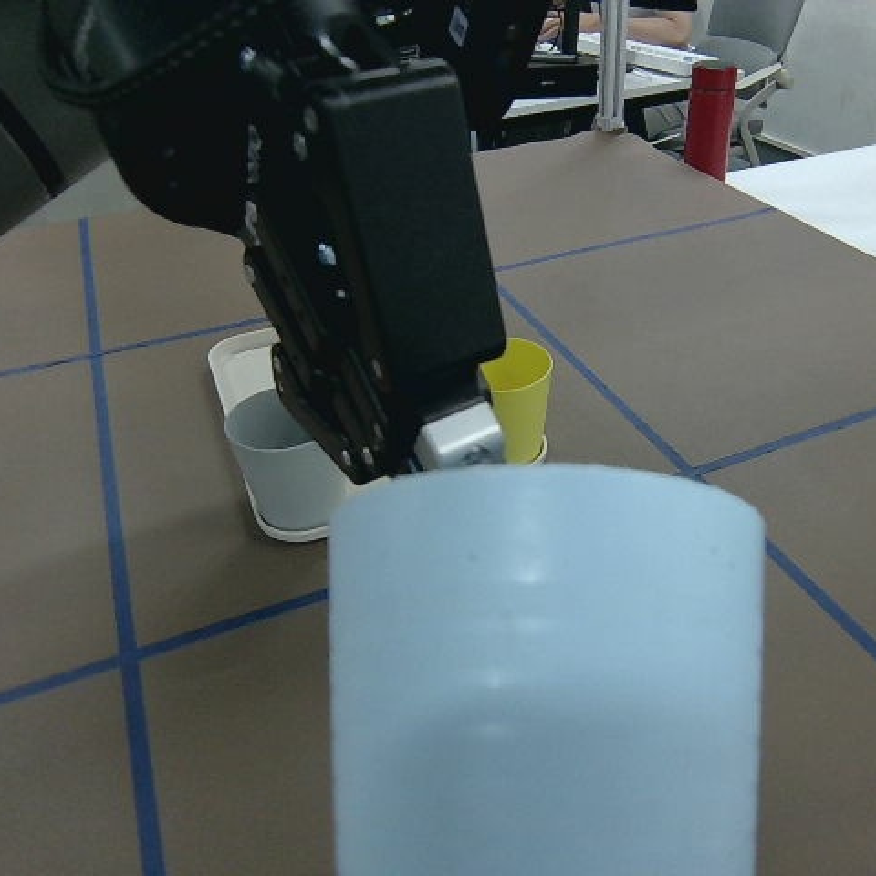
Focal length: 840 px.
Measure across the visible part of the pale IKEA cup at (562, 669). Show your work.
Actual span ≈ 7.7 cm
Endpoints: (331, 669), (760, 669)
Apparent span = 760 − 331 = 429 px
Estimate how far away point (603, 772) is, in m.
0.131
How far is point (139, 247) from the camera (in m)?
1.015
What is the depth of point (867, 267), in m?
0.920
